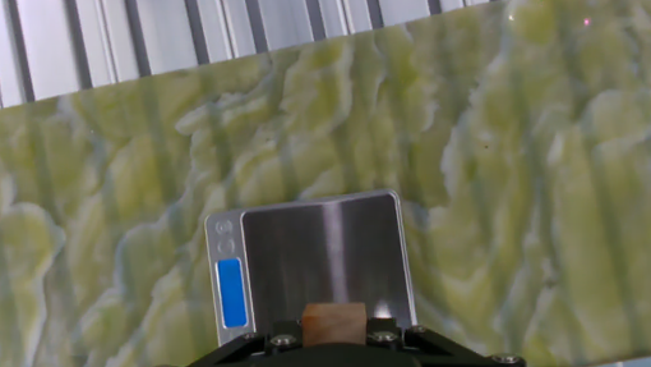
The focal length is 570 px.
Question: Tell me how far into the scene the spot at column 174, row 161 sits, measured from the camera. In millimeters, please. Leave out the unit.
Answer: 380

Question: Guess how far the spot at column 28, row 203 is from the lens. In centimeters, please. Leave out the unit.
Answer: 38.3

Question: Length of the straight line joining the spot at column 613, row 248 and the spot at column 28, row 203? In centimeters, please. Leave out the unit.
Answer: 38.1

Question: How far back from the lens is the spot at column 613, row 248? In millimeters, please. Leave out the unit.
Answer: 369

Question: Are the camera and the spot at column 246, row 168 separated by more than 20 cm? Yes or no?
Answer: yes

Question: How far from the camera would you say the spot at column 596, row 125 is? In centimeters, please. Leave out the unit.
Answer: 37.2

